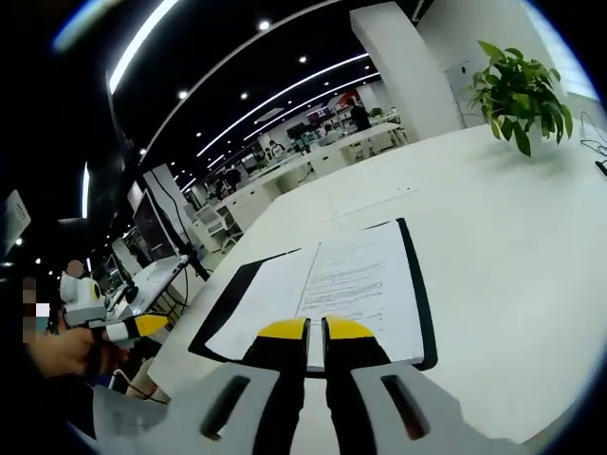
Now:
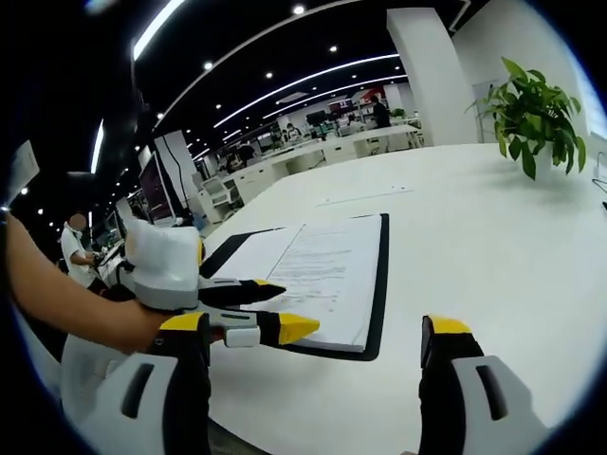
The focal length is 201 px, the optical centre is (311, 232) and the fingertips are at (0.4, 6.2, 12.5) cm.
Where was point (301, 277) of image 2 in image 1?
[336, 300]
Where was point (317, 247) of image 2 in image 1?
[343, 266]
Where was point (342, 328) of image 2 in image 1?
[399, 344]
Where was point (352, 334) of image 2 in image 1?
[410, 348]
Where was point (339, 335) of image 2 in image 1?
[398, 352]
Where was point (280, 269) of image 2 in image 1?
[310, 296]
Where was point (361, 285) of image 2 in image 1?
[403, 297]
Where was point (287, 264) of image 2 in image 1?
[317, 289]
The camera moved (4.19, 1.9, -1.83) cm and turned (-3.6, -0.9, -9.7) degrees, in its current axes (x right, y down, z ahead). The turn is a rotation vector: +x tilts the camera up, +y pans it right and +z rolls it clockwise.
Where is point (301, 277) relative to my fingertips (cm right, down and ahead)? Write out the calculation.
Same point in image 1: (336, 300)
Lens distortion: small
Corrected for the turn = (336, 300) rotated by (3.6, 0.9, 9.7) degrees = (328, 290)
Parallax in x = 328 - 301 = 27 px
Pixels from centre = 328 - 311 = 17 px
Depth = (focal length * move right - pixels from centre * move ahead) / parallax = (201 * 4.19 - 17 * (-1.83)) / 27 = (842.19 - (-31.11)) / 27 = 873.3 / 27 = 32.3 cm
Right of the camera ≈ -1.7 cm
Down from the camera ≈ 7.4 cm
Offset = (right, down, depth) - fingertips = (-1.7, 7.4, 32.3) - (0.4, 6.2, 12.5) = (-2.1, 1.2, 19.8) cm
Is that point where the fingertips would close? no
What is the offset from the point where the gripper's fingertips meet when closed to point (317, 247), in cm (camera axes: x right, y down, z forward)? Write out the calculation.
Same point in image 1: (343, 266)
Lens distortion: small
Corrected for the turn = (343, 266) rotated by (3.6, 0.9, 9.7) degrees = (341, 258)
Parallax in x = 341 - 317 = 24 px
Pixels from centre = 341 - 311 = 30 px
Depth = (focal length * move right - pixels from centre * move ahead) / parallax = (201 * 4.19 - 30 * (-1.83)) / 24 = (842.19 - (-54.9)) / 24 = 897.09 / 24 = 37.4 cm
Right of the camera = (x - centre x) * depth / focal length = (317 - 311) * 37.4 / 201 = 1.1 cm
Down from the camera = (y - centre y) * depth / focal length = (247 - 232) * 37.4 / 201 = 2.8 cm
Offset = (right, down, depth) - fingertips = (1.1, 2.8, 37.4) - (0.4, 6.2, 12.5) = (0.7, -3.4, 24.9) cm
Is that point where the fingertips would close? no
